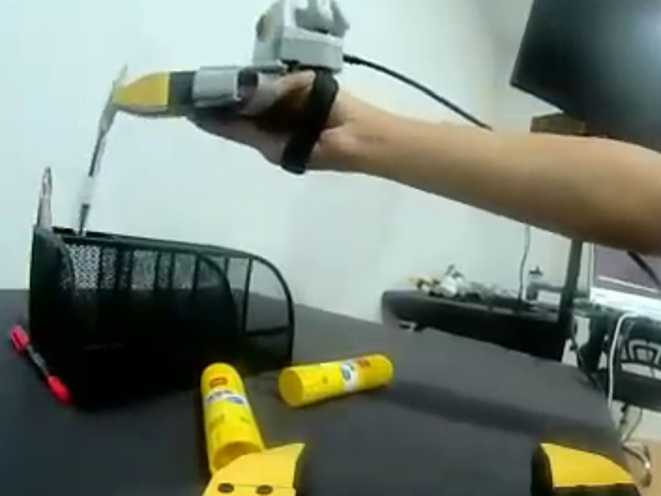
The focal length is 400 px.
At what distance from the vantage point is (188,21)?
2.007ft

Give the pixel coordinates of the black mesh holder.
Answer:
(156,307)

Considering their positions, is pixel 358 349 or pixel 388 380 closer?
pixel 388 380

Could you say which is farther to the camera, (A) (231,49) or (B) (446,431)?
(A) (231,49)

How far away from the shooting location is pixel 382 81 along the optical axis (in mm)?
1221

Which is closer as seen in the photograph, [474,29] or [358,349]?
[358,349]

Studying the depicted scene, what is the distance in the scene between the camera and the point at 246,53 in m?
0.749

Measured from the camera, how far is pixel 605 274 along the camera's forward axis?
520 mm

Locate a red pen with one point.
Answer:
[40, 364]

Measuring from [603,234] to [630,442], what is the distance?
7.936ft

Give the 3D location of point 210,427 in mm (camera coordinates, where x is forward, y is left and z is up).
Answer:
(187, 67, -91)

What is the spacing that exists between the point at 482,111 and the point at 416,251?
1.153 meters

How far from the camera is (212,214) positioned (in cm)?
76.9

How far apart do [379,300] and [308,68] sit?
1175 mm

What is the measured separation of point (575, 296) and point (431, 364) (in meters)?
0.707

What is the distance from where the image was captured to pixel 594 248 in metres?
0.513

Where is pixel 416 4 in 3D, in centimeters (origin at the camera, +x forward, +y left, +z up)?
(130.0, -27.9, 94.5)

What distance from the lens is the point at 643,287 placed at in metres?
0.579

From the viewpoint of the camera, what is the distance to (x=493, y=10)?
2040 mm
